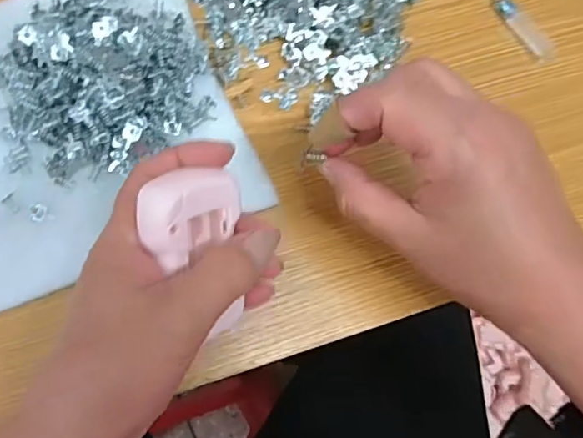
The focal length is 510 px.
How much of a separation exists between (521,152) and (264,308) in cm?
15.4

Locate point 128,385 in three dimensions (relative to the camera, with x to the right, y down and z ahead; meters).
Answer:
(-0.065, 0.066, 0.196)

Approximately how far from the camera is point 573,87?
0.382m

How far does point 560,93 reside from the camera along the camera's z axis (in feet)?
1.256

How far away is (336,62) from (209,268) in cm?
18.2

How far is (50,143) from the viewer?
27.8cm

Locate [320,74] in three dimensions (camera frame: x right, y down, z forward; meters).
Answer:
(0.016, -0.094, 0.339)

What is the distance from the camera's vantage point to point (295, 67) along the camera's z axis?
0.335 meters

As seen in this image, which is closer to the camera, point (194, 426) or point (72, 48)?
point (72, 48)

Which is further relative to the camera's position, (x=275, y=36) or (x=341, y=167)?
(x=275, y=36)

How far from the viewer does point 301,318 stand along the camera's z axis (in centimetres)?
31.3

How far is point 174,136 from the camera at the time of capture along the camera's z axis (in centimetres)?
29.9

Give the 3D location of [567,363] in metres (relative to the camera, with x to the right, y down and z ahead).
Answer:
(0.112, 0.061, 0.252)

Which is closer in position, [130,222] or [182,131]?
[130,222]

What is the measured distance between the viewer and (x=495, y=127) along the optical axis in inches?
9.33

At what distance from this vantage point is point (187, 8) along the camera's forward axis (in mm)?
323

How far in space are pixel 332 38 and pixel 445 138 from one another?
0.144m

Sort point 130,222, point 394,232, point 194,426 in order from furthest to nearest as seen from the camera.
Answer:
point 194,426, point 394,232, point 130,222

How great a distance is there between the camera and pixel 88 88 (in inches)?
10.64

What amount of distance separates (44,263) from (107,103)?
0.100 meters

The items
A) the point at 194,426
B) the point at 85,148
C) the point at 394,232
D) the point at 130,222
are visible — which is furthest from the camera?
the point at 194,426

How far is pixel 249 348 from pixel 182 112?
0.145 meters
